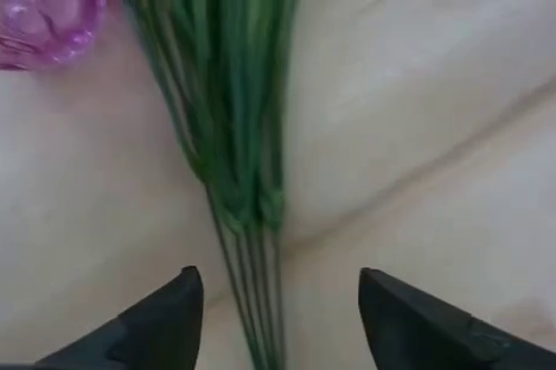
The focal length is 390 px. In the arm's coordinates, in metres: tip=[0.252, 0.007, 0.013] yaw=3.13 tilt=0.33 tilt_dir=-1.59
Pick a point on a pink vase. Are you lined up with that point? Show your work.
Pink vase: at (6, 27)
Where the gripper would land: (278, 273)
Offset right in the image ~ -0.076 m
Offset up in the image ~ 0.071 m
Image right, in the arm's axes = (cos(yaw), sin(yaw)) = (cos(3.13), sin(3.13)) = (-1.000, 0.012)
Image up, in the arm's axes = (-sin(yaw), cos(yaw)) = (-0.012, -1.000)
Move = offset right * image right + offset up * image up = -0.076 * (-1.000, 0.012) + 0.071 * (-0.012, -1.000) = (0.075, -0.072) m
Goal = tip + move = (0.252, 0.007) + (0.075, -0.072) = (0.327, -0.065) m
Distance to move = sqrt(0.075**2 + (-0.072)**2) = 0.104 m
Lined up (within 0.02 m)? 0.104 >= 0.02, so no
